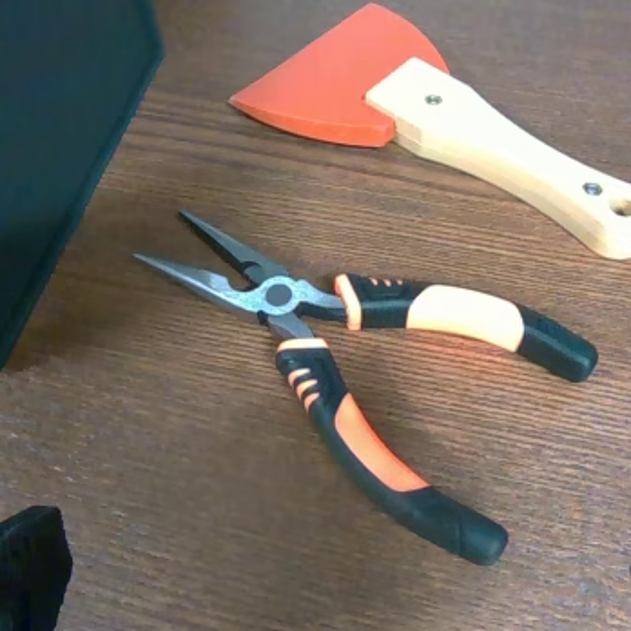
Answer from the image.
how far sideways is the pliers from the tool tip
Give it in centimetres. Right by 0.8 cm
Teleop check — nudging the hand 6 cm forward, would it still be short of the pliers? True or false? True
